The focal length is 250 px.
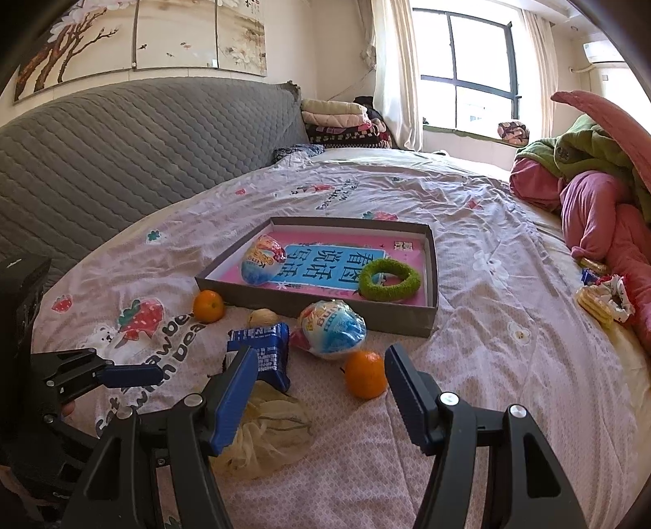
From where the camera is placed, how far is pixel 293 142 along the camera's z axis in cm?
162.0

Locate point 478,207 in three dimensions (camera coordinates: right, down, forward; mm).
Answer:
(397, -156, 556)

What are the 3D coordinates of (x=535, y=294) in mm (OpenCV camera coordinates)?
(308, 35, 270)

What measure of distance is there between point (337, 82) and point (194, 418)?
306.3 cm

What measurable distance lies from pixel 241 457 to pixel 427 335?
0.20 meters

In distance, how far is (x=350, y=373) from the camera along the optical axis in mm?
180

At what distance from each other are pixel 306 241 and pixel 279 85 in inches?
71.36

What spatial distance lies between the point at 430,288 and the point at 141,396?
1.138 ft

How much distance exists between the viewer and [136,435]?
0.05 metres

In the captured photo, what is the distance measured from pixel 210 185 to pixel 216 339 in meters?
0.93

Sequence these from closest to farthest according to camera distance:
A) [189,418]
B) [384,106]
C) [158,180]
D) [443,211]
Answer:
[189,418] → [443,211] → [158,180] → [384,106]

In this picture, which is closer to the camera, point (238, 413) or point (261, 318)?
point (238, 413)

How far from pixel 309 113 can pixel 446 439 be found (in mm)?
2129

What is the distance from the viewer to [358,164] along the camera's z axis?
990mm

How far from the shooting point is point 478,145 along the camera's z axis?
87.58 inches

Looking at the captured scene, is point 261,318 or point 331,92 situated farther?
point 331,92

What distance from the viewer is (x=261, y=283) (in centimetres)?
32.0

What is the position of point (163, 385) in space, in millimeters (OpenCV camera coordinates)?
(-166, 120, 195)

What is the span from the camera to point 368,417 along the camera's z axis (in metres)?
0.16

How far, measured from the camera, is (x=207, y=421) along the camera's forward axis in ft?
0.21

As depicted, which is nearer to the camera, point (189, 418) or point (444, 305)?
point (189, 418)

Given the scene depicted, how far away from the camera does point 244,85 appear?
3.663ft

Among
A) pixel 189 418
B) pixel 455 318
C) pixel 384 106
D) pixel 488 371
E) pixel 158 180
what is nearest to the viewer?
pixel 189 418
